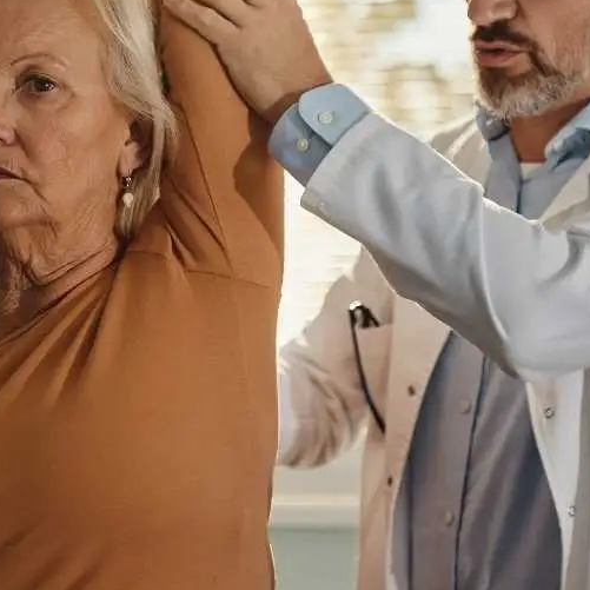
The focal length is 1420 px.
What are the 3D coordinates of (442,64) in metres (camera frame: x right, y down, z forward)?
(0.23, -0.36, 2.22)

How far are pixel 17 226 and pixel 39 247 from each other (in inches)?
1.1

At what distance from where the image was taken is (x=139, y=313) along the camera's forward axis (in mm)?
1157

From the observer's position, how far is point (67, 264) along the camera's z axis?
48.8 inches

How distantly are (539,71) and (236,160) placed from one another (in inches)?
22.1

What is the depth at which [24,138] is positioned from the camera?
1.21 metres

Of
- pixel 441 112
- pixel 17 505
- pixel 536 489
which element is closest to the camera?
pixel 17 505

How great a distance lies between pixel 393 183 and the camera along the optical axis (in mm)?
1321

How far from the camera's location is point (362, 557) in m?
1.78

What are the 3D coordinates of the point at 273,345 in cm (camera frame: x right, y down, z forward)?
(-2, 4, 118)

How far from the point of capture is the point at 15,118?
121 cm

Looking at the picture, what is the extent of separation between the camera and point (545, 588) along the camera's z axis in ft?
5.28

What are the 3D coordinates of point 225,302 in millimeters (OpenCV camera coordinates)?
(-57, 6, 1158)

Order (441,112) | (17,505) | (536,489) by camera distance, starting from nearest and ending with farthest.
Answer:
(17,505)
(536,489)
(441,112)

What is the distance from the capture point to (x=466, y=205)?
1305mm

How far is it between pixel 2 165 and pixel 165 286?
0.18m

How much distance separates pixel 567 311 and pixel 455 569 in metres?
0.47

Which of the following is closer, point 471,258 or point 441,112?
point 471,258

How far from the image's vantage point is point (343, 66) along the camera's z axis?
2242 millimetres

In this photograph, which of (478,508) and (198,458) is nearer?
(198,458)

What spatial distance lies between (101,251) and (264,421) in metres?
0.22

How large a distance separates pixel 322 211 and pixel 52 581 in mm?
439

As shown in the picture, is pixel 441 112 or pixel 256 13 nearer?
pixel 256 13
